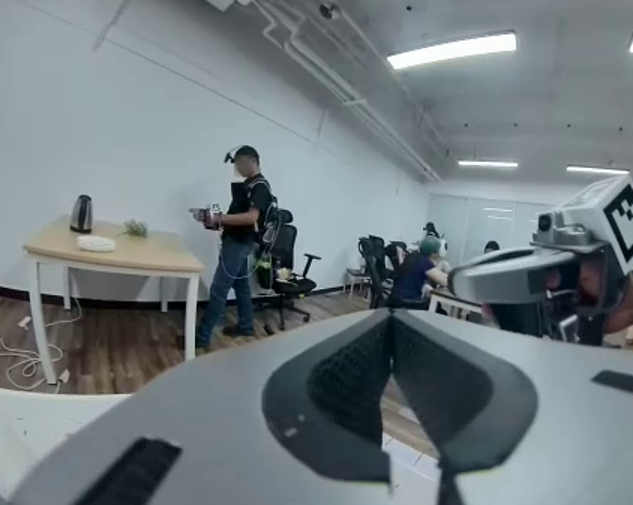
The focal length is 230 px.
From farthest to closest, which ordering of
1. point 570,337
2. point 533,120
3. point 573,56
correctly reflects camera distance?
1. point 533,120
2. point 573,56
3. point 570,337

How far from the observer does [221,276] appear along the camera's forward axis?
1.838 meters

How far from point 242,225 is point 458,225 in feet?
15.370

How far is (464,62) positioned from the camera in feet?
6.058

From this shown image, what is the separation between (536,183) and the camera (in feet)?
10.586

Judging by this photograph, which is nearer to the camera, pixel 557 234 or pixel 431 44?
pixel 557 234

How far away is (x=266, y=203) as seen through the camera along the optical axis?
70.83 inches

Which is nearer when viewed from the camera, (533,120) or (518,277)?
(518,277)

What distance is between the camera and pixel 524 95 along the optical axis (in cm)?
187.2

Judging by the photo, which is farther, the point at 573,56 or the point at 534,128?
the point at 534,128

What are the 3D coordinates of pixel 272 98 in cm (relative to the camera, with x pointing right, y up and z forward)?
(-59.9, 170.5, 227.3)

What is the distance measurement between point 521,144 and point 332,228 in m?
4.400

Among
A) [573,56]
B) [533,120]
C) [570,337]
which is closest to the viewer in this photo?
[570,337]

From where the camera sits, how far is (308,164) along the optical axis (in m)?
2.850

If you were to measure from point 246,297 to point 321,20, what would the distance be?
113.66 inches

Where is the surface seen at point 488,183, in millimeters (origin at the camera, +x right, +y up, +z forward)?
(3863, 1460, 4014)

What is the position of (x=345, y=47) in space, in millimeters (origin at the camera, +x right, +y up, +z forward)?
(194, 2400, 2010)

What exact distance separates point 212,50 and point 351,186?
8.477 ft

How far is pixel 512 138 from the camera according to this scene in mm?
3076

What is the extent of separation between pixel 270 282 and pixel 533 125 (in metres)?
4.901

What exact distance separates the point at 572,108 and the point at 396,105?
10.142 feet

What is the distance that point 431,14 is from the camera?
1.361 metres

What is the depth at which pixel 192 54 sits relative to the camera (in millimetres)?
1630
